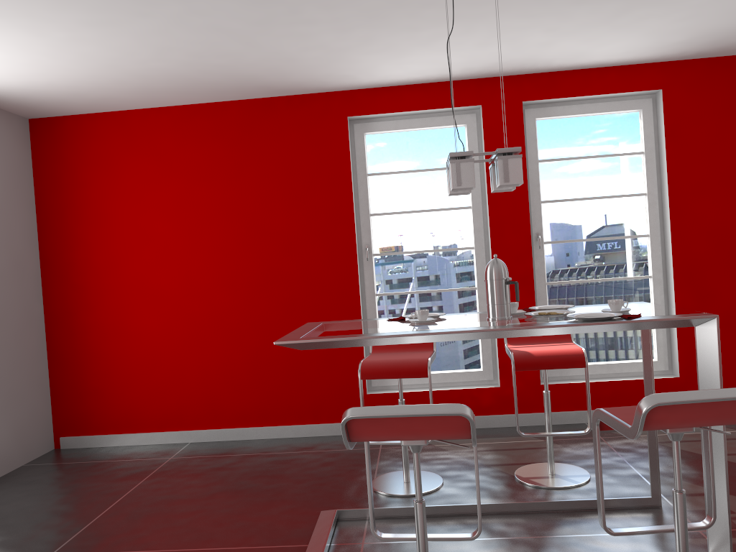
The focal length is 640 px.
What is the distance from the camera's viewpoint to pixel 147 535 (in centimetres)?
320

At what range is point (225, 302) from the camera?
4902 mm

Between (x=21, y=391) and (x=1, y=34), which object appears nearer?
(x=1, y=34)

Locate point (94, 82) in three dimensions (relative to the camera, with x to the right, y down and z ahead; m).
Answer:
(-1.80, -1.27, 4.19)

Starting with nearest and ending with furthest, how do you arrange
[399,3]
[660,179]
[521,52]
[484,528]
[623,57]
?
[484,528] → [399,3] → [521,52] → [623,57] → [660,179]

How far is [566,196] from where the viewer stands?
4819 millimetres

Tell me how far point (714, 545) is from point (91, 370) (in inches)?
171

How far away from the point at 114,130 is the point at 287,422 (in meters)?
2.62

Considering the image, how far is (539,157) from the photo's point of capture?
4.83m

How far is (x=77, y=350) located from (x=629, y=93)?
4637 millimetres

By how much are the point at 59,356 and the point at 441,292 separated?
3.04 m

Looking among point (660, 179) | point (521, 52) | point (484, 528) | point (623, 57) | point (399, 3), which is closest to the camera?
point (484, 528)

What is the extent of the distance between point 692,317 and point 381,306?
2774 mm

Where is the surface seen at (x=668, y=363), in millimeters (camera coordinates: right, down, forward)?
(2263, 657, 4796)

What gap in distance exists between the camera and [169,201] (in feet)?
16.1

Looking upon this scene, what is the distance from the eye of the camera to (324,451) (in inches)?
175

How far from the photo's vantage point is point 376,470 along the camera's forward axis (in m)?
3.96

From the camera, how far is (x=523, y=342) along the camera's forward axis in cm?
380

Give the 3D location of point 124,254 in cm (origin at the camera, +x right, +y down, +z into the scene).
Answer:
(-189, -17, 495)

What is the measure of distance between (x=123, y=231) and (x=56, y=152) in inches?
32.1

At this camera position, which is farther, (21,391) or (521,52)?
(21,391)

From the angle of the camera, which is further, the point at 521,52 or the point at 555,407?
the point at 555,407

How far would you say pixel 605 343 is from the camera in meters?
4.82
